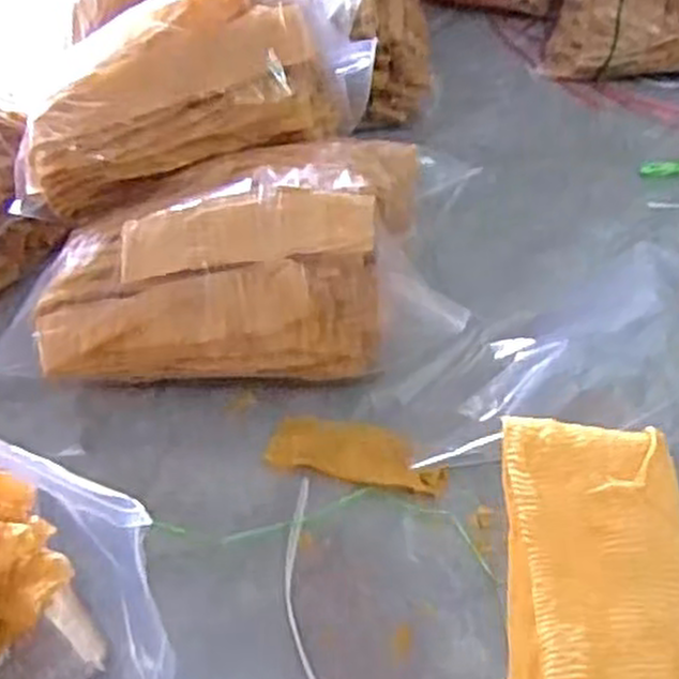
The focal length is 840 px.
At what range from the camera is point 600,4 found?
131.7 cm

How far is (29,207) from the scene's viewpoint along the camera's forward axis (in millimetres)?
1000

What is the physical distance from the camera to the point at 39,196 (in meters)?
0.995

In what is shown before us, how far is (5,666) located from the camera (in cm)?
74.5

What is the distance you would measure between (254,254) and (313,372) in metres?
0.141

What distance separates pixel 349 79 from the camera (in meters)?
0.973

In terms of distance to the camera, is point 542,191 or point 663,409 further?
point 542,191

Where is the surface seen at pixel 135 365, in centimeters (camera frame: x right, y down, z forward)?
(-22.5, 2.9, 93.5)

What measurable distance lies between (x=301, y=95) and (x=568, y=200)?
1.673 ft

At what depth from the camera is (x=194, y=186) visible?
970 millimetres

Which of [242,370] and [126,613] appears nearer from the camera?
[126,613]

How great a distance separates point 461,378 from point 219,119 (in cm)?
39.6

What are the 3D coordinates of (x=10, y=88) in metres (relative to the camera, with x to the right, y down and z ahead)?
(-0.430, -0.328, 1.117)

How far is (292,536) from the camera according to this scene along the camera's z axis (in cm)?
86.8

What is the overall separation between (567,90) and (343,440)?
76.1cm

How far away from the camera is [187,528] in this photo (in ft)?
2.996

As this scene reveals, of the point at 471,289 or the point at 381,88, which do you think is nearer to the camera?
the point at 471,289

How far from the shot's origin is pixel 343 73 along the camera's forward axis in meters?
0.969

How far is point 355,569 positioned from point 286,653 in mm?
103

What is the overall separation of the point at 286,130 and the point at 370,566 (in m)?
0.513

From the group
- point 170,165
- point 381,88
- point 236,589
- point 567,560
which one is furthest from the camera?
point 381,88

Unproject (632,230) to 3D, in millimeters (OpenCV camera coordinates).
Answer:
(399, -148, 1145)

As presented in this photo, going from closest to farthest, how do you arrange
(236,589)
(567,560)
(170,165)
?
(567,560) → (236,589) → (170,165)
